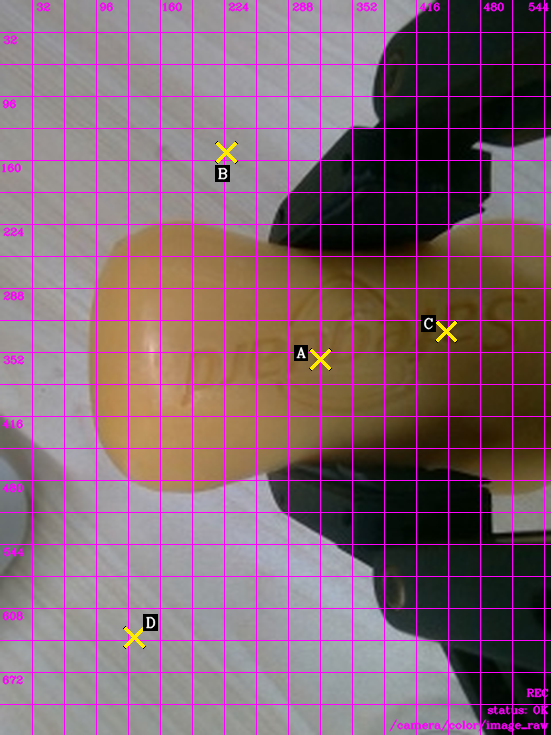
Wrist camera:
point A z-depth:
8.2 cm
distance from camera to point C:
8.2 cm
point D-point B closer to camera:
point D
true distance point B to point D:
16.5 cm
